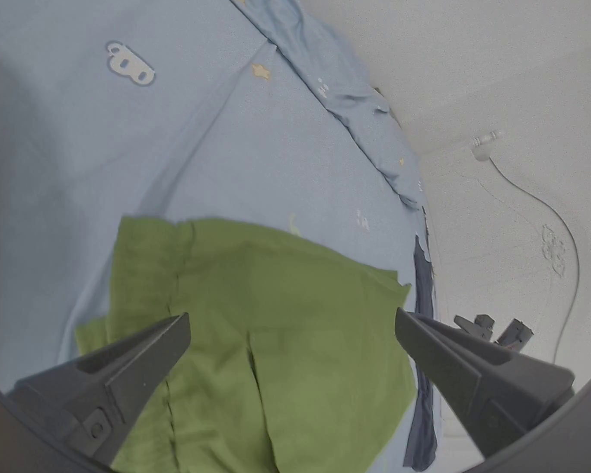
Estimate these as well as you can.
the surface at (480, 226) depth value (centimeters) = 86.1
the surface at (108, 159) camera range (centimeters) = 11.2
measured depth of the surface at (261, 85) (centimeters) = 25.9
the surface at (209, 154) depth (centimeters) = 17.9
distance from camera to the surface at (316, 149) (centimeters) = 33.6
